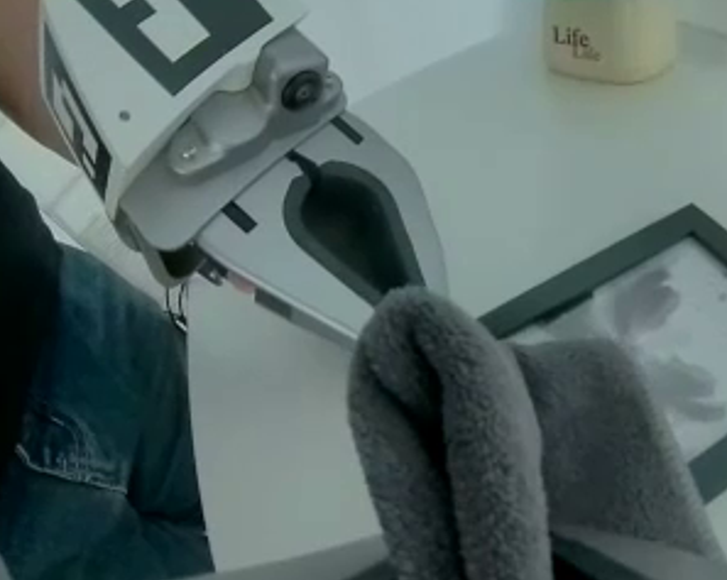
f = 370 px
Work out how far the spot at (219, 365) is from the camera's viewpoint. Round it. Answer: 10 inches
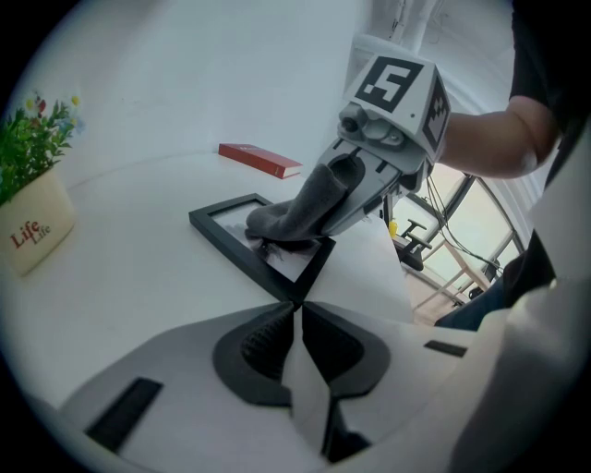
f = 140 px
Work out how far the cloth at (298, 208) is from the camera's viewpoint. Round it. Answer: 5 inches
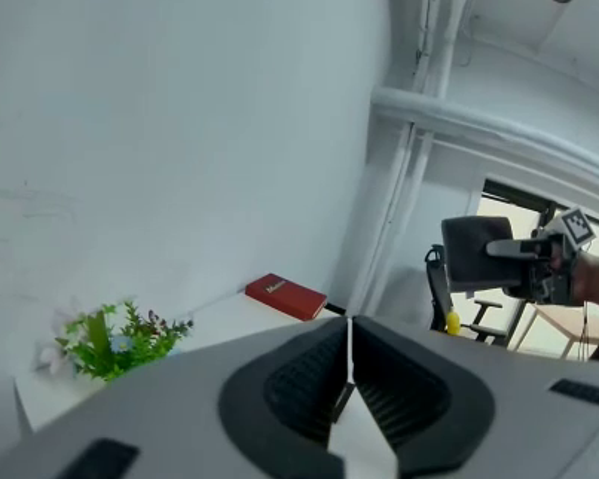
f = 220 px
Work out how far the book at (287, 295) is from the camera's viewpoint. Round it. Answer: 31 inches
